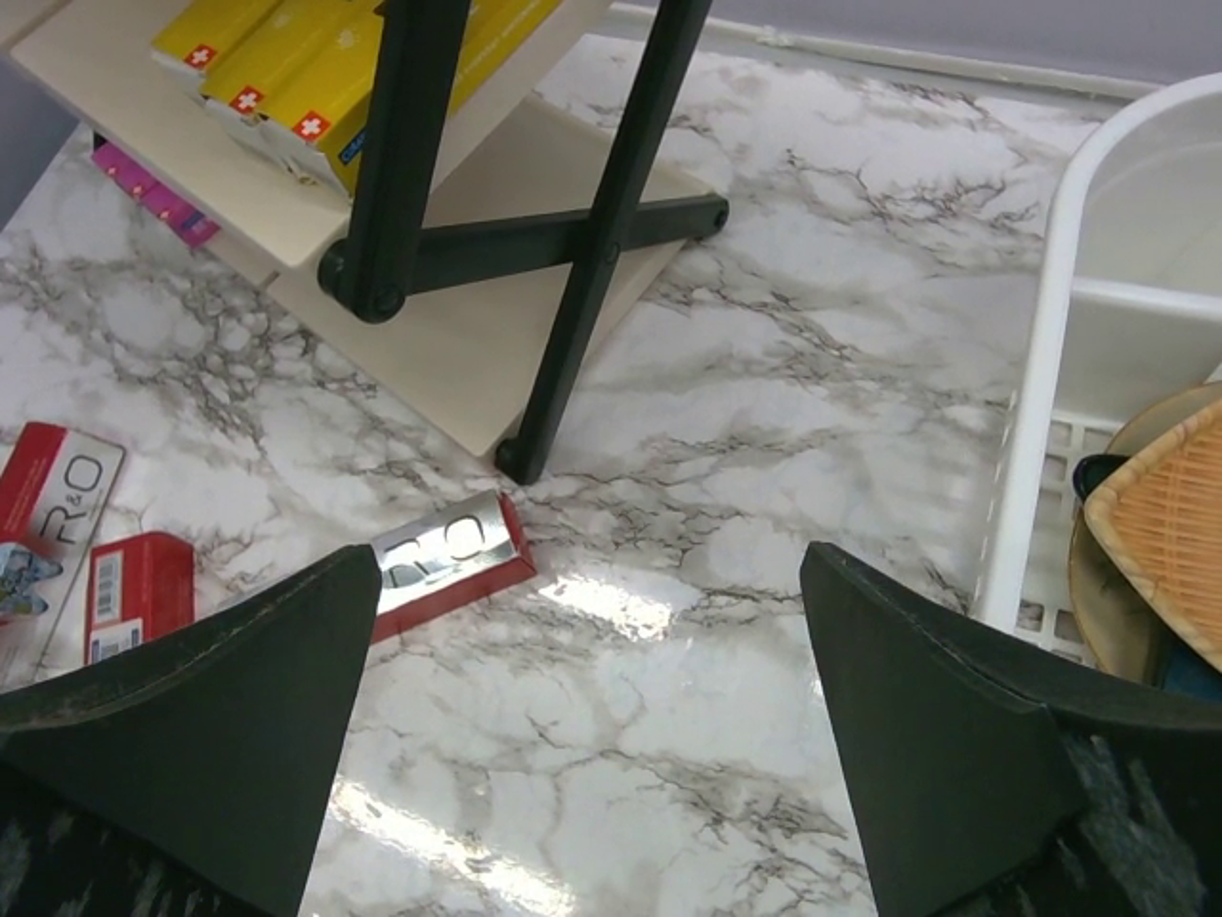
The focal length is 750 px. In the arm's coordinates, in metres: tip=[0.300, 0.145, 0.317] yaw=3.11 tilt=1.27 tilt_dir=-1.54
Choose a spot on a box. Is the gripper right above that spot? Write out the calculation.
Box: pixel (142, 577)
Where the gripper would land: (700, 698)
Error right in the image: about -0.345 m
Error up in the image: about 0.075 m
Image right, in the arm's axes = (cos(yaw), sin(yaw)) = (cos(3.11), sin(3.11)) = (-1.000, 0.032)
Image up, in the arm's axes = (-sin(yaw), cos(yaw)) = (-0.032, -1.000)
Move = error right * image right + error up * image up = -0.345 * (-1.000, 0.032) + 0.075 * (-0.032, -1.000) = (0.343, -0.086) m
Goal = tip + move = (0.300, 0.145) + (0.343, -0.086) = (0.643, 0.059) m
Distance to move = sqrt(0.343^2 + (-0.086)^2) = 0.354 m
Lined up (within 0.02 m)? 0.354 >= 0.02, so no
